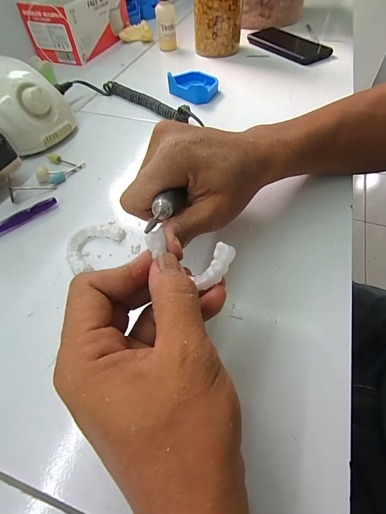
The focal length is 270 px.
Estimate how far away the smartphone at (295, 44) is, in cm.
54.2
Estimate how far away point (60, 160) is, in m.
0.339
